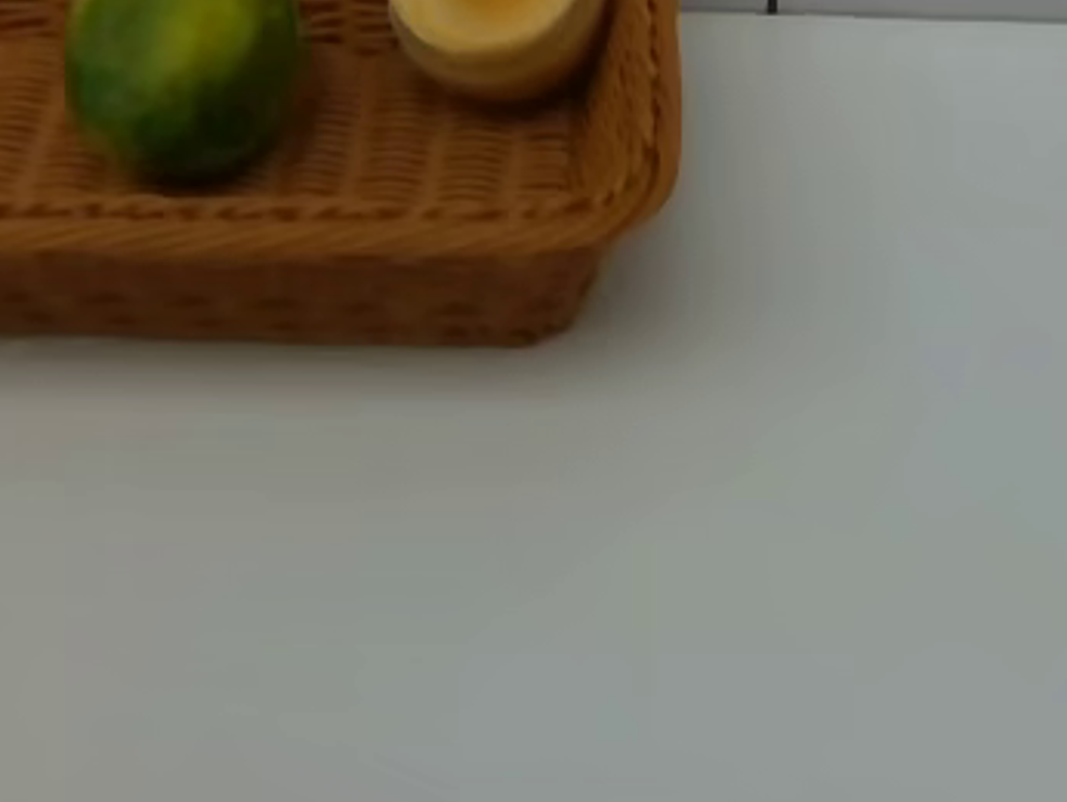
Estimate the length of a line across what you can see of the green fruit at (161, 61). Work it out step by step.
Actual size ≈ 6.9 cm
Edge pixels: (66, 61), (303, 61)
Size in the image = 303 − 66 = 237 px
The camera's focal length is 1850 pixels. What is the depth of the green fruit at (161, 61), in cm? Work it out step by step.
Depth = focal length × actual size / size in the image = 1850 × 6.9 / 237 = 53.9 cm
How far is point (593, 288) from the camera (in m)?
0.554
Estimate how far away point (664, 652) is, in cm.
46.2
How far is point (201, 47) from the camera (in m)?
0.538
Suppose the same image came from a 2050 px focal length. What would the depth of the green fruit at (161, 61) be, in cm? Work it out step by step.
Depth = focal length × actual size / size in the image = 2050 × 6.9 / 237 = 59.7 cm
